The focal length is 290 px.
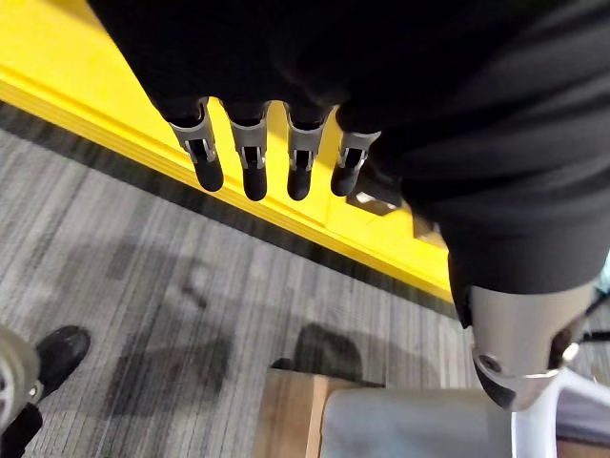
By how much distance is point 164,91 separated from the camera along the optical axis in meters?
0.076

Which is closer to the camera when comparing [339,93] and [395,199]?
[339,93]

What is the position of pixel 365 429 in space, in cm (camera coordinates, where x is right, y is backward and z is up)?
(7.4, -40.3, -26.8)

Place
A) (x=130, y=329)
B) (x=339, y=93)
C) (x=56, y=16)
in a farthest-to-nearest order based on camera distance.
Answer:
(x=130, y=329), (x=56, y=16), (x=339, y=93)

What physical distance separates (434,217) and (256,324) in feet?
1.944

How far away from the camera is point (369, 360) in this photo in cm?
73.0

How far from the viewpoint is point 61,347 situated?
1.469 ft

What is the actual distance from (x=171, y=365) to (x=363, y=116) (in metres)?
0.591

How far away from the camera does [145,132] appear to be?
407mm

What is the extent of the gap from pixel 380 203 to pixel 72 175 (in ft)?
1.889

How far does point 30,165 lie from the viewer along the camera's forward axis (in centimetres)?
50.2

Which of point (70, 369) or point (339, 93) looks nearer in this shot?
point (339, 93)

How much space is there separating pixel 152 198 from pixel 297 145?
536 mm

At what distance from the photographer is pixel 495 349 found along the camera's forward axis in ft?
0.340

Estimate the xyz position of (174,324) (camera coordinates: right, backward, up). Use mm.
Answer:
(-259, -544, -164)

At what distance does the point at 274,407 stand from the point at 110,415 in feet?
0.908

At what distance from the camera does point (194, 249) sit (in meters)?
0.599

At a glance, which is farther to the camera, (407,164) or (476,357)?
(476,357)

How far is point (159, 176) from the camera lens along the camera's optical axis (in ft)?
1.972

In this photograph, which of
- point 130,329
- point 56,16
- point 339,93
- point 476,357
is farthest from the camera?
point 130,329

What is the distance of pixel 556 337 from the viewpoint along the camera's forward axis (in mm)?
90

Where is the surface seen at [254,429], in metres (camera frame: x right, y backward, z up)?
(-0.109, -0.547, -0.363)

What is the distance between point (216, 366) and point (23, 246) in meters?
0.381
